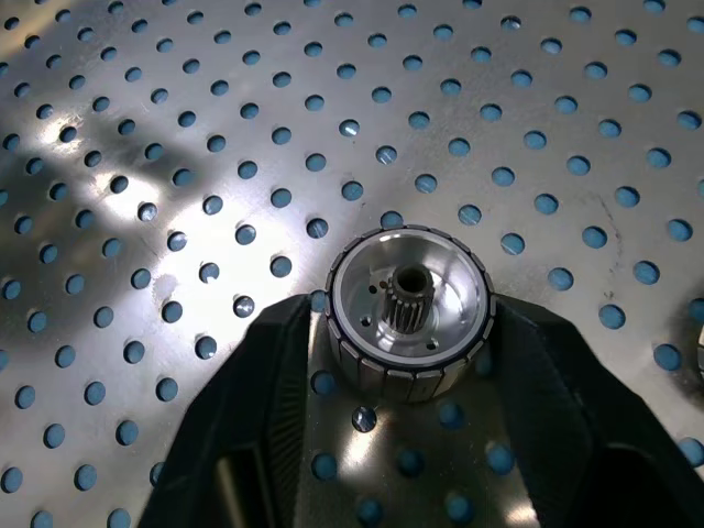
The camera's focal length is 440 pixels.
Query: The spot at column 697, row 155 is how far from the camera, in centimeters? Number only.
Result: 13.1
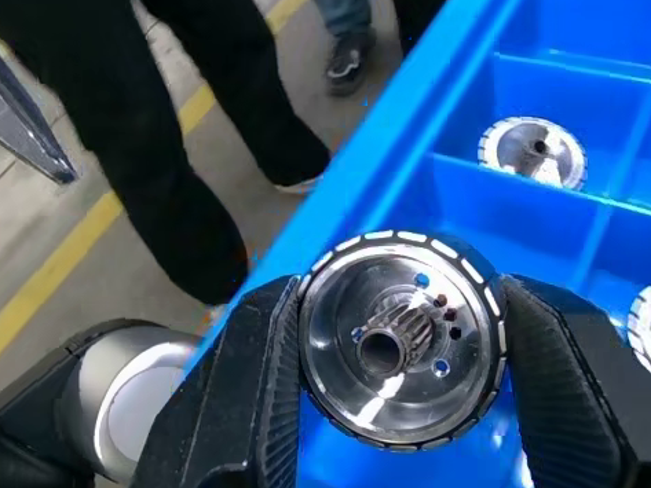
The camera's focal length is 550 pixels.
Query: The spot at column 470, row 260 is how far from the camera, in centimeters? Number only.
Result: 9.2
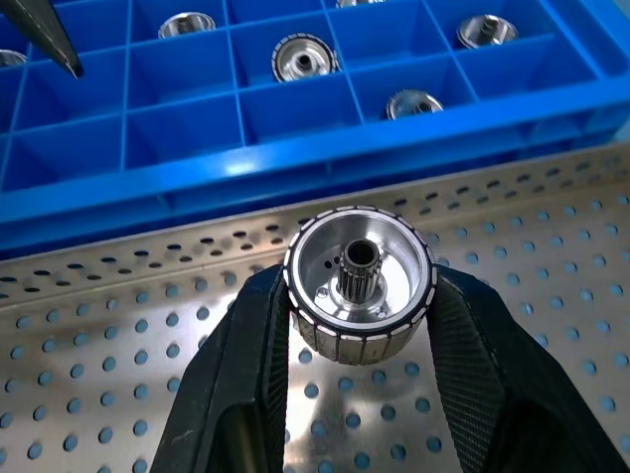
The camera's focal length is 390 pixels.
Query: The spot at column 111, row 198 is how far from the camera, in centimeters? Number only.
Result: 15.3
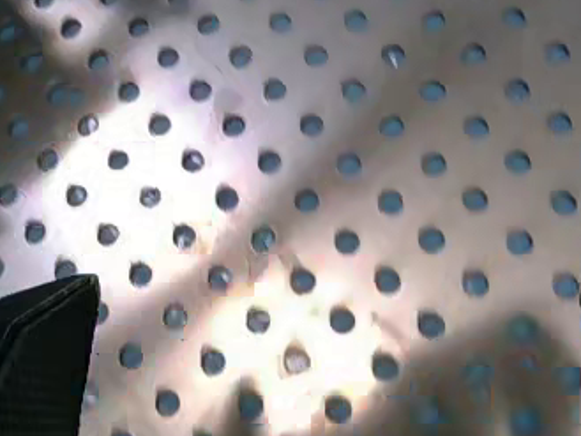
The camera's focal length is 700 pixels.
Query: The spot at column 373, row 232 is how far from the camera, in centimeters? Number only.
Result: 19.6
